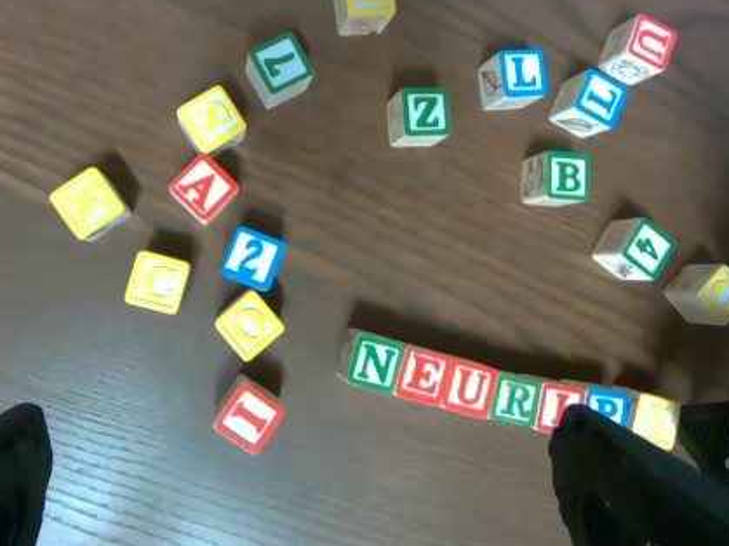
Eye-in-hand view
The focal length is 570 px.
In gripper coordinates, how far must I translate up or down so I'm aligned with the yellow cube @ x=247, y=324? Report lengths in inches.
4.4 in down
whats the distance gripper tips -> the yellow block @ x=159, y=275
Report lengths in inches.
9.1 in
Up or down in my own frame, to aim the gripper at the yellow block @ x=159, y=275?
down
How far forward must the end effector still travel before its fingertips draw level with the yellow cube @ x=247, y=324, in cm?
19.6 cm
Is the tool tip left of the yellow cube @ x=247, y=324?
no
